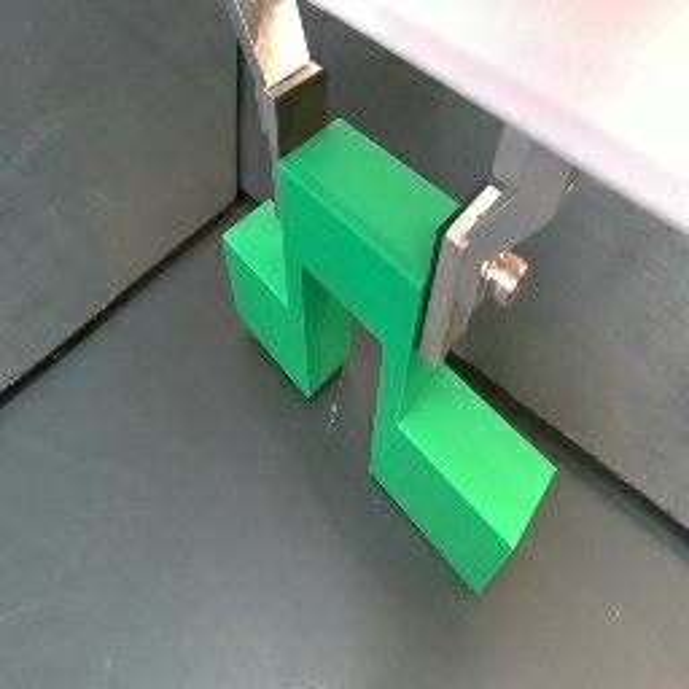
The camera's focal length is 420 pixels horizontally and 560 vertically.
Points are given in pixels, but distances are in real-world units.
Input: So how far is the spot at column 566, row 574 from the spot at column 259, row 415? Round it.
Output: Just about 15 centimeters.
Input: So how far is the spot at column 539, row 668 from the spot at column 41, row 418? Round it.
Output: Just about 25 centimeters.
Input: So how far is the spot at column 152, row 324 from the spot at column 367, row 195? Round it.
Output: Just about 17 centimeters.
Input: Can you tell me which is farther away, the spot at column 152, row 324 or the spot at column 267, row 302?
Output: The spot at column 152, row 324 is the more distant one.
Input: Work out whether the spot at column 539, row 668 or the spot at column 41, row 418 is the more distant one.
Output: It's the spot at column 41, row 418.
Input: Estimate the distance from the camera to the spot at column 367, row 195. Round it.
Output: 14 centimeters from the camera.
Input: Order the spot at column 566, row 574 and the spot at column 259, row 415 by distance to the camera: which is closest?
Output: The spot at column 566, row 574 is closest.
